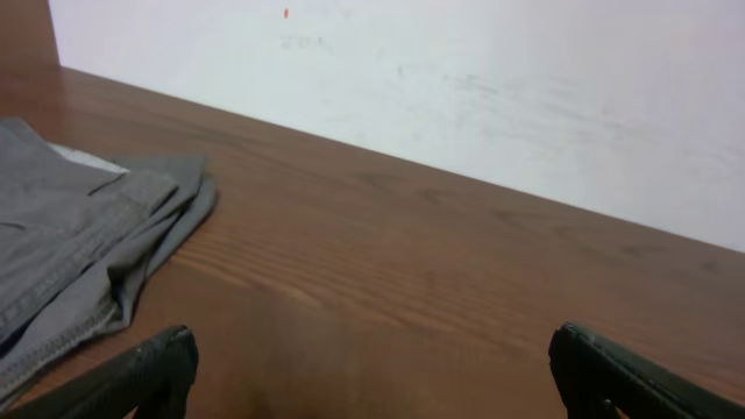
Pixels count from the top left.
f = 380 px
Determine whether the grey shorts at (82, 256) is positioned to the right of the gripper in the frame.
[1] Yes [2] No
[2]
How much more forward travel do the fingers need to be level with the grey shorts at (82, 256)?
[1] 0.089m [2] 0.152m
[2]
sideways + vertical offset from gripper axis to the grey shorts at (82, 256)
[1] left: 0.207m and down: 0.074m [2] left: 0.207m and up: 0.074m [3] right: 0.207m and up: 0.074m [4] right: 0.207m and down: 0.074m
[1]
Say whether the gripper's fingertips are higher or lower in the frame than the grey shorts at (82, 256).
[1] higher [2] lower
[2]
